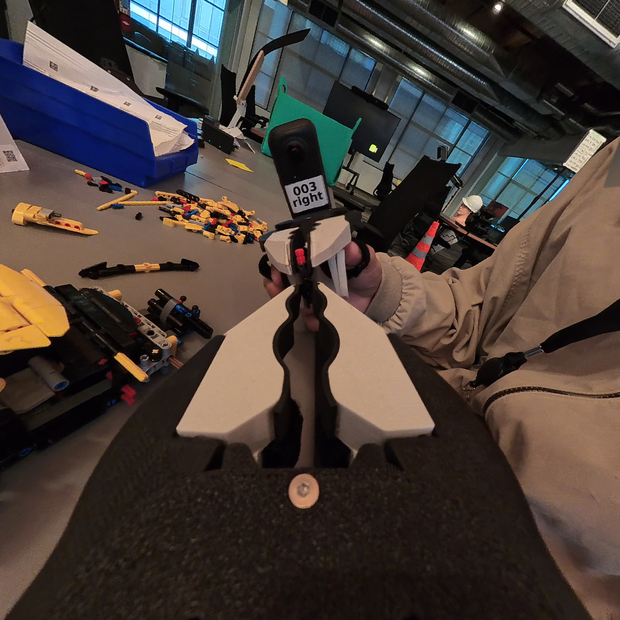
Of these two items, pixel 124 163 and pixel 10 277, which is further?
pixel 124 163

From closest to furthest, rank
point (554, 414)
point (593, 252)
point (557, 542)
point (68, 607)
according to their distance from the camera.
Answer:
point (68, 607)
point (557, 542)
point (554, 414)
point (593, 252)

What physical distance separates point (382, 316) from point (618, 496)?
22.5cm

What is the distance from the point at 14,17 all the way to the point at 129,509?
17.129 ft

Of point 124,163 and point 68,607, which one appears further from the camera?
point 124,163

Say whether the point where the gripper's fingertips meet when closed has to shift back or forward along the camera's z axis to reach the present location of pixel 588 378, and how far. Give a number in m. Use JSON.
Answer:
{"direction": "forward", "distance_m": 0.053}

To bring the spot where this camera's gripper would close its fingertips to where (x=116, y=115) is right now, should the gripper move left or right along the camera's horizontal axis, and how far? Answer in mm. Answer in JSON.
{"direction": "left", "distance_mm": 277}

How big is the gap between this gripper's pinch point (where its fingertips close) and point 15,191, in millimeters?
391

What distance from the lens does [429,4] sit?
11.782ft

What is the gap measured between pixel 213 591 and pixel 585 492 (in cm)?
21.9

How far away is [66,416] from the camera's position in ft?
0.486

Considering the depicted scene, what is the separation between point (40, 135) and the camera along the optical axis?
0.394 meters

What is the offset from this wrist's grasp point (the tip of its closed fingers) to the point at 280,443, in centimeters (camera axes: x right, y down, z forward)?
(-2.2, 11.5, 4.3)

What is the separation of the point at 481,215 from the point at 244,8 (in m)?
5.699

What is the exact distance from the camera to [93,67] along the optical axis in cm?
47.0

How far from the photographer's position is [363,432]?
0.219 ft

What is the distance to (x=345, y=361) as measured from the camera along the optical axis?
0.084 meters

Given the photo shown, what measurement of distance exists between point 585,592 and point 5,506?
327 millimetres

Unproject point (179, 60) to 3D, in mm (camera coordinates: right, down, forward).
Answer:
(-2354, -4507, 4700)

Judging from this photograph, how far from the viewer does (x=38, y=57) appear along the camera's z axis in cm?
44.7

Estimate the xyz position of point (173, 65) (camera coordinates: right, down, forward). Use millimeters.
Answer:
(-2434, -4364, 4641)

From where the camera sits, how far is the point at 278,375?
3.10 inches

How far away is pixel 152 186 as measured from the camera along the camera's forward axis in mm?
460

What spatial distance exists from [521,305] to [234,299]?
13.68 inches

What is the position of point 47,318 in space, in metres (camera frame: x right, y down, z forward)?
(-0.127, 0.004, 0.125)

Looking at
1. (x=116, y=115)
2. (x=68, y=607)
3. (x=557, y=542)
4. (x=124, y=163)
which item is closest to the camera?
(x=68, y=607)
